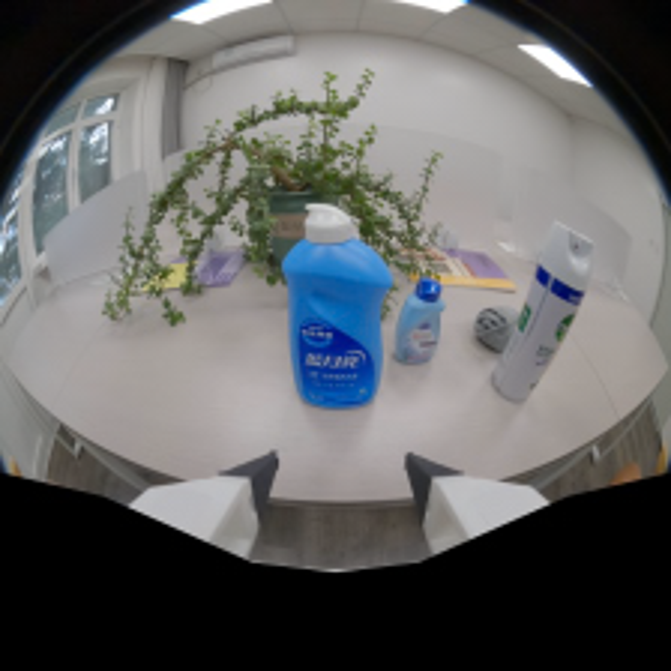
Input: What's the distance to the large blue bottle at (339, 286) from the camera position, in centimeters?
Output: About 17.8 cm.
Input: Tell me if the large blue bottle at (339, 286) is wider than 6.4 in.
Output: no
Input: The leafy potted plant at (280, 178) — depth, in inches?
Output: Somewhere near 16.1 in.
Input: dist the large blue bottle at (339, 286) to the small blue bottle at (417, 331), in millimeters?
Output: About 141 mm apart.
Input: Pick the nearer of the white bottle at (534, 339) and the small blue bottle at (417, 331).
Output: The white bottle sits closer.
